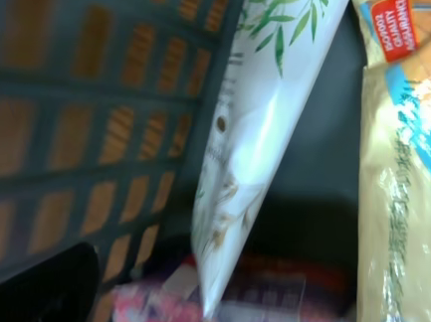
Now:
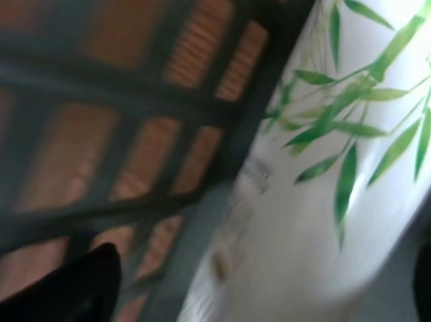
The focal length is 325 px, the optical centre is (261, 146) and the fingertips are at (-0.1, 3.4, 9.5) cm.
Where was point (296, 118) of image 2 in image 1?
[251, 22]
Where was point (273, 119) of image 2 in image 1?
[240, 30]
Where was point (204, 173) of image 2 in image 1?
[202, 83]
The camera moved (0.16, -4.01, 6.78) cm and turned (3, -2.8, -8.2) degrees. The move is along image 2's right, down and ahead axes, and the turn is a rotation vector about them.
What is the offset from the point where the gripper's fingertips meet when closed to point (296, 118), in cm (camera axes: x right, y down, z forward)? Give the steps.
Same point in image 1: (251, 22)
Lens distortion: small
Without the rotation = (251, 22) rotated by (-3, 2.8, 8.2) degrees = (283, 42)
Shift in y = 42 − 118 = -76 px
Pixels from centre = 42 − 146 = -104 px
Depth = (focal length × move down − pixels from centre × move ahead) ÷ shift = (325 × (-4.01) − (-104) × 6.78) ÷ (-76) = (-1303.25 − (-705.12)) ÷ (-76) = -598.13 ÷ (-76) = 7.9 cm
Right of the camera = (x − centre x) × depth ÷ focal length = (296 − 261) × 7.9 ÷ 325 = 0.9 cm
Down from the camera = (y − centre y) × depth ÷ focal length = (118 − 146) × 7.9 ÷ 325 = -0.7 cm
Offset = (right, down, depth) − fingertips = (0.9, -0.7, 7.9) − (-0.1, 3.4, 9.5) = (1.0, -4.1, -1.6) cm
Between the fingers? no
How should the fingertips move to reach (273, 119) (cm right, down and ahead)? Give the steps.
Same point in image 1: (240, 30)
Lens distortion: small
Without the rotation = (240, 30) rotated by (-3, 2.8, 8.2) degrees = (271, 48)
Shift in y = 48 − 119 = -71 px
Pixels from centre = 48 − 146 = -98 px
Depth = (focal length × move down − pixels from centre × move ahead) ÷ shift = (325 × (-4.01) − (-98) × 6.78) ÷ (-71) = (-1303.25 − (-664.44)) ÷ (-71) = -638.81 ÷ (-71) = 9.0 cm
Right of the camera = (x − centre x) × depth ÷ focal length = (273 − 261) × 9.0 ÷ 325 = 0.3 cm
Down from the camera = (y − centre y) × depth ÷ focal length = (119 − 146) × 9.0 ÷ 325 = -0.7 cm
Offset = (right, down, depth) − fingertips = (0.3, -0.7, 9.0) − (-0.1, 3.4, 9.5) = (0.4, -4.1, -0.5) cm
Between the fingers? no
